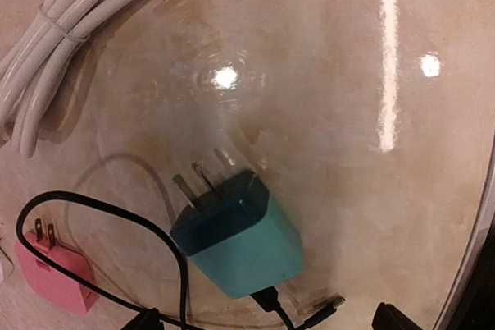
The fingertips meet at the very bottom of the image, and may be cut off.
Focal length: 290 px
* **the plug at [232, 230] sideways distance from gripper:** Left by 1.3 cm.
* **the plug at [232, 230] up/down offset (gripper frame):** Up by 2.4 cm.
* **remaining stroke from the jaw tips to the plug at [232, 230]:** 2.6 cm.
